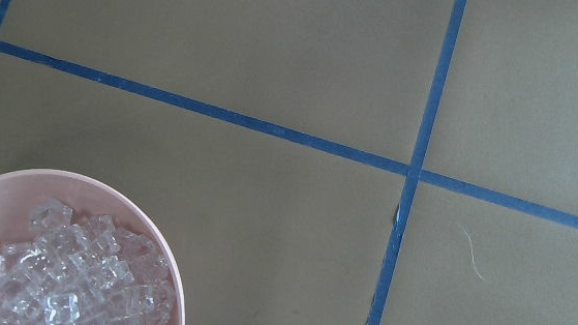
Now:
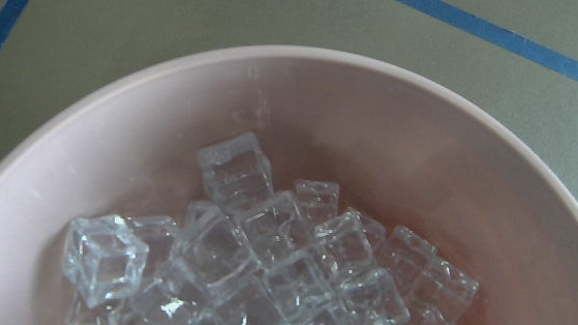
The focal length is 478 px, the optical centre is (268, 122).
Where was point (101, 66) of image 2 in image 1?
out of view
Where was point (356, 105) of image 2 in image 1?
[78, 185]
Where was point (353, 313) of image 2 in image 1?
[102, 281]
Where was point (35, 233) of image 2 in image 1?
out of view
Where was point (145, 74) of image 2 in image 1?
out of view
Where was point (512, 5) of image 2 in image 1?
[228, 93]
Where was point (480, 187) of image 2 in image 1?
[139, 217]
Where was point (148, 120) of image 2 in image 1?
out of view
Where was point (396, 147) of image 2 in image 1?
[108, 200]
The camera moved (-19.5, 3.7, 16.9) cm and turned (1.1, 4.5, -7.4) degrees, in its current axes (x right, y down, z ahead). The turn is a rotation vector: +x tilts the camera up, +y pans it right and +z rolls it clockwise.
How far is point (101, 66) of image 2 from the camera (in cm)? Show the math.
Match in image 1: out of view, so can't triangulate
Depth by eye ~ 23.3 cm
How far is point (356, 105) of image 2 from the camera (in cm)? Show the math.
Match in image 1: (78, 185)
Lens distortion: small
Corrected for the turn = (78, 185) rotated by (-1.1, -4.5, 7.4) degrees = (25, 168)
Shift in x = 25 - 356 = -331 px
Pixels from centre = 25 - 268 = -243 px
Depth = (focal length * move right - pixels from centre * move ahead) / shift = (478 * (-19.5) - (-243) * 16.9) / (-331) = (-9321 - (-4106.7)) / (-331) = -5214.3 / (-331) = 15.8 cm
